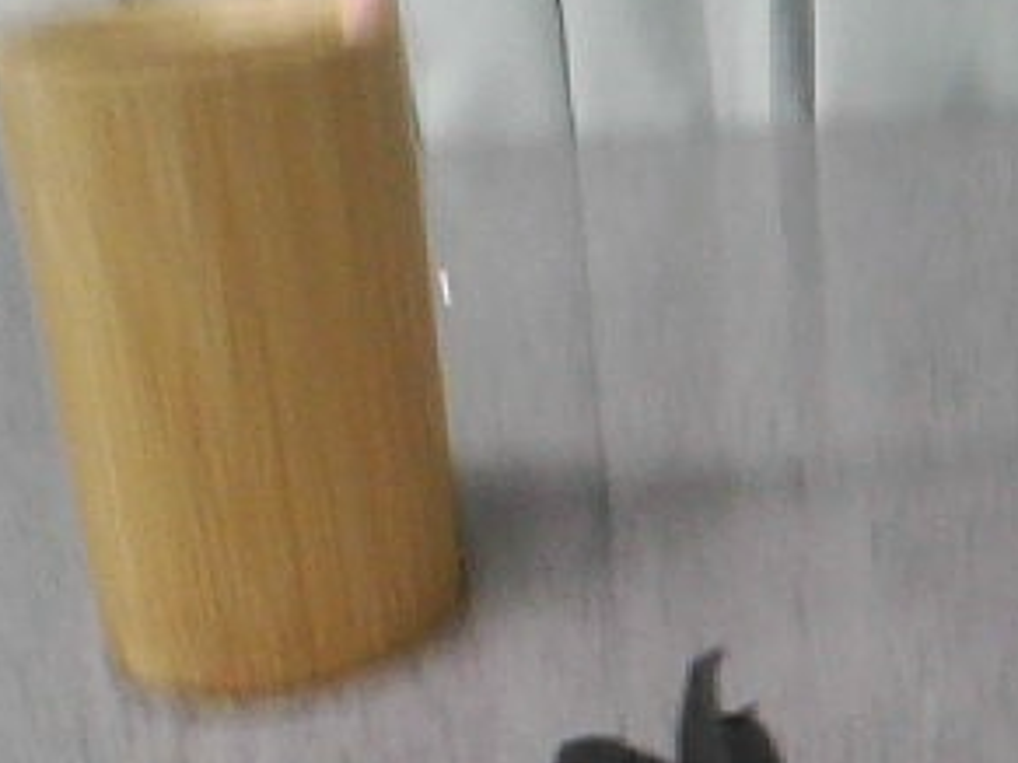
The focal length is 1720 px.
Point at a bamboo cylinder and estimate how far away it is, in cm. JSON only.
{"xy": [215, 159], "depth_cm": 31.8}
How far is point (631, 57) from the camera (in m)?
0.764
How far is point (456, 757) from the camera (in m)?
0.338
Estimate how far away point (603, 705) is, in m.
0.351
